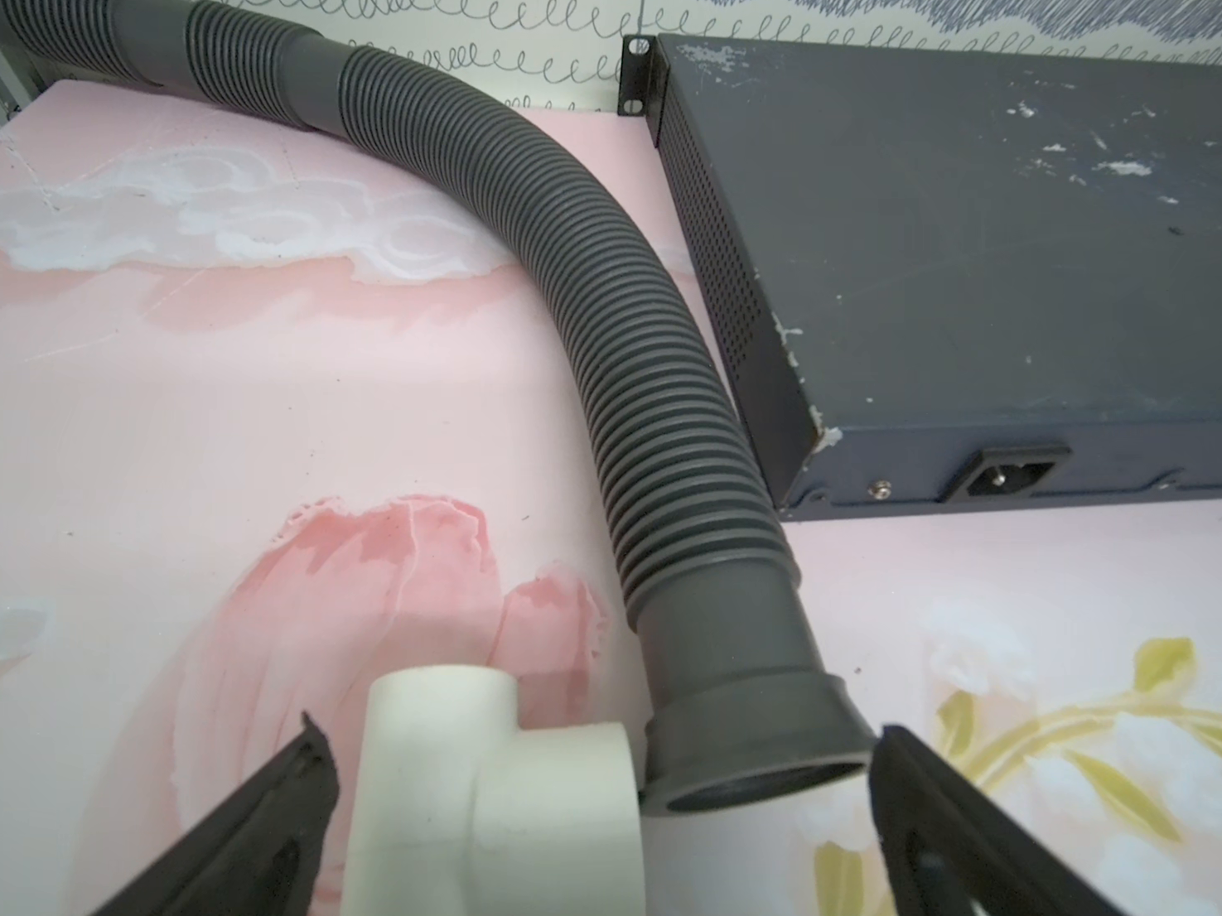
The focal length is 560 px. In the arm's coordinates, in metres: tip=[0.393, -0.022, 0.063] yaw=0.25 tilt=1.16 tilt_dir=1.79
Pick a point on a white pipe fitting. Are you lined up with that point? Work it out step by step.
White pipe fitting: at (494, 837)
Spot straight below the gripper: (597, 785)
Offset right in the image ≈ -0.020 m
Offset up in the image ≈ -0.008 m
Image right, in the arm's axes = (cos(yaw), sin(yaw)) = (cos(0.25), sin(0.25)) = (0.969, 0.247)
Image up, in the arm's axes = (-sin(yaw), cos(yaw)) = (-0.247, 0.969)
Move = offset right · image right + offset up · image up = -0.020 · (0.969, 0.247) + (-0.008) · (-0.247, 0.969) = (-0.017, -0.013) m
New position = tip + move = (0.393, -0.022) + (-0.017, -0.013) = (0.376, -0.035) m
Distance to move = √((-0.017)² + (-0.013)²) = 0.021 m
Lined up (within 0.02 m)? 0.021 ≥ 0.02, so no
